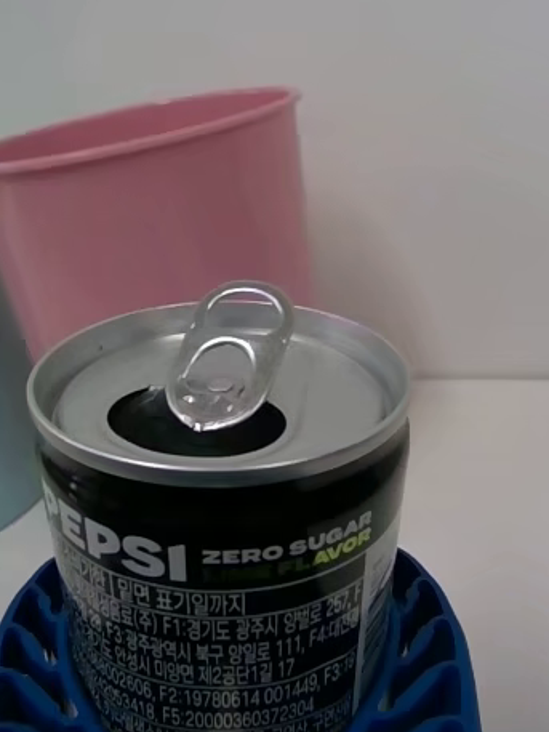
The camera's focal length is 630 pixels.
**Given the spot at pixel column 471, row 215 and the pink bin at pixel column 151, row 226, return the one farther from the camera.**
The spot at pixel column 471, row 215

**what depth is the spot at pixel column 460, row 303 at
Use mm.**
About 423 mm

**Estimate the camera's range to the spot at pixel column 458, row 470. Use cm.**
About 37.6 cm

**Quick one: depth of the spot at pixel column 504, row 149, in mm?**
About 369 mm

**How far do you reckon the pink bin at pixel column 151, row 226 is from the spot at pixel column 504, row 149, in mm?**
About 238 mm

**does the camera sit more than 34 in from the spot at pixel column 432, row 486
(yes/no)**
No

